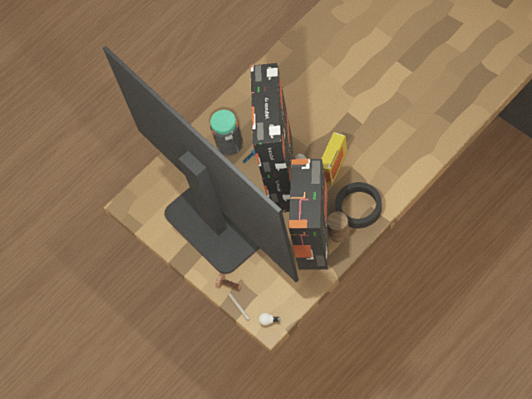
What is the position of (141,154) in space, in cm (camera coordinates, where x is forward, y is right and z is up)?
(331.2, -36.9, 13.5)

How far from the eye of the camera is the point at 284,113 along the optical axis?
7.608 ft

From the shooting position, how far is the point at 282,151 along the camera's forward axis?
2.180 metres

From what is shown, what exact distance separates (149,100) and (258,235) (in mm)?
343

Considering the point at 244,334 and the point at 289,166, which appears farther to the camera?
the point at 244,334

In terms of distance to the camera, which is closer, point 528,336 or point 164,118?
point 164,118

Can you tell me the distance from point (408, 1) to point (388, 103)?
286 mm

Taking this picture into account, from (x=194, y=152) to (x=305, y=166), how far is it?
0.229 meters

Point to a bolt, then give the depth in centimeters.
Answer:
[226, 282], 233.2 centimeters

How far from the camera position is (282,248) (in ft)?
6.985

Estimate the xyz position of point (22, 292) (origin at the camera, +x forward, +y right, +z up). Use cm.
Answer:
(315.0, -68.7, -26.2)

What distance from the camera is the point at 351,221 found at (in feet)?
7.730

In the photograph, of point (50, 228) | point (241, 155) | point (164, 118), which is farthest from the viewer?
point (50, 228)

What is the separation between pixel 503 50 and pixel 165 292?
115.8cm

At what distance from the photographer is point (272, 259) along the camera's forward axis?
2266mm

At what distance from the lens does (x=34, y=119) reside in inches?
134.52

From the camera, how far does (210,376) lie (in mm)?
2967

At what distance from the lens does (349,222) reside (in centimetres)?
235.7
